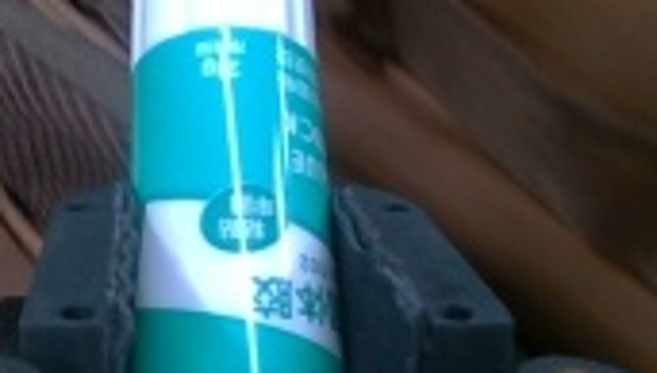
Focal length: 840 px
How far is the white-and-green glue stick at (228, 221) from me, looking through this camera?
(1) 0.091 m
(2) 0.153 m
(1)
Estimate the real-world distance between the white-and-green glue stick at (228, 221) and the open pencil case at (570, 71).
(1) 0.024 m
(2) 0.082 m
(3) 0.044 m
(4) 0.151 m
(2)
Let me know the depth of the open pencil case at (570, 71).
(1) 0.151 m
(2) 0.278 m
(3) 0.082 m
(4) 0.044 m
(1)
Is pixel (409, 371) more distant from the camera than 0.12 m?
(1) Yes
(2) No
(2)
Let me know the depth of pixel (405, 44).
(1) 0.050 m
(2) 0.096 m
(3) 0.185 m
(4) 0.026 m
(3)
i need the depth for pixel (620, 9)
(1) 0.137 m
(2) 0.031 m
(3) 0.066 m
(1)
